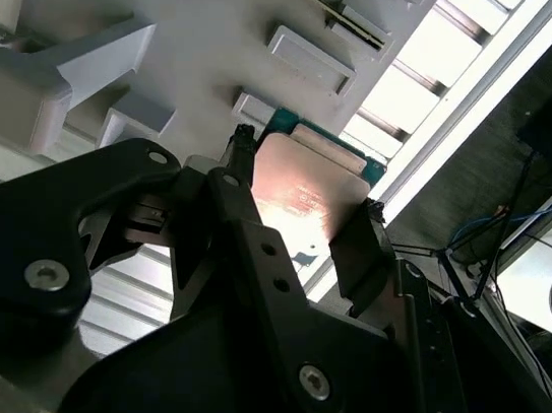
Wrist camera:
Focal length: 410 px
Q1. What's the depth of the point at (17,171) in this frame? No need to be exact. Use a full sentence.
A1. The distance from the camera to the point at (17,171) is 32 centimetres.

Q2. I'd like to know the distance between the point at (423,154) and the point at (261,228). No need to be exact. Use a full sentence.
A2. The direct distance between the point at (423,154) and the point at (261,228) works out to 25 centimetres.

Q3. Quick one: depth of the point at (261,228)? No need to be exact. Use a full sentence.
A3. The depth of the point at (261,228) is 9 centimetres.

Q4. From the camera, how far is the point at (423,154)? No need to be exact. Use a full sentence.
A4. In this image, the depth of the point at (423,154) is roughly 31 centimetres.

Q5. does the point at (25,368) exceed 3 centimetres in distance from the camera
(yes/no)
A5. Yes

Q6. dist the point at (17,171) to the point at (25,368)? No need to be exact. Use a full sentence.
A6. Between the point at (17,171) and the point at (25,368), the distance is 31 centimetres.

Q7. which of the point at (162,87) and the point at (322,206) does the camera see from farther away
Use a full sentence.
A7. Of the point at (162,87) and the point at (322,206), the camera is farther from the point at (162,87).

